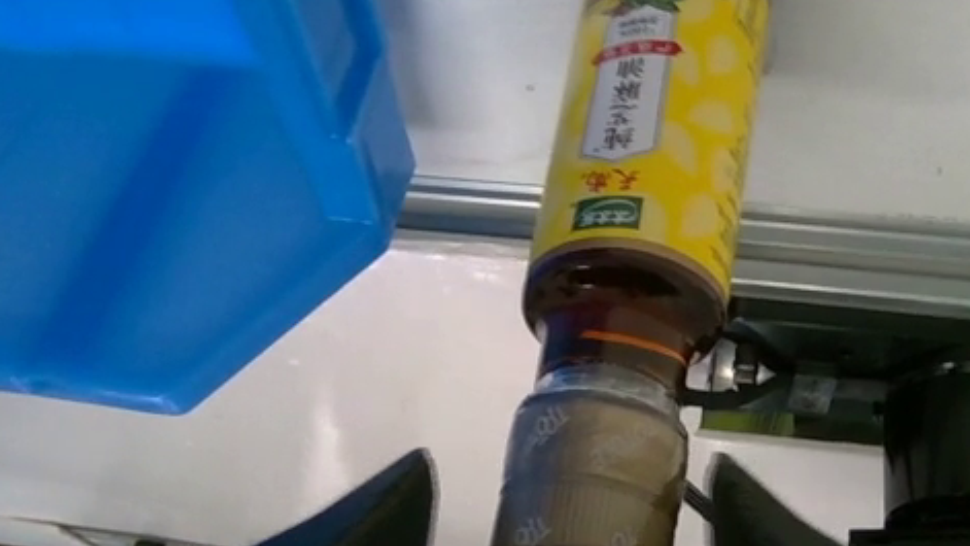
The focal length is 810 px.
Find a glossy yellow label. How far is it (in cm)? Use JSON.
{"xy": [647, 174], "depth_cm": 14.1}
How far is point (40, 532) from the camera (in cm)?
80.7
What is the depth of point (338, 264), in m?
0.21
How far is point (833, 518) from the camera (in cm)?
46.3
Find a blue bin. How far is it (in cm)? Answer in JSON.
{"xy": [180, 157], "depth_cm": 22.3}
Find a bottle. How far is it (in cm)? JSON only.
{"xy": [629, 281], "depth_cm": 13.5}
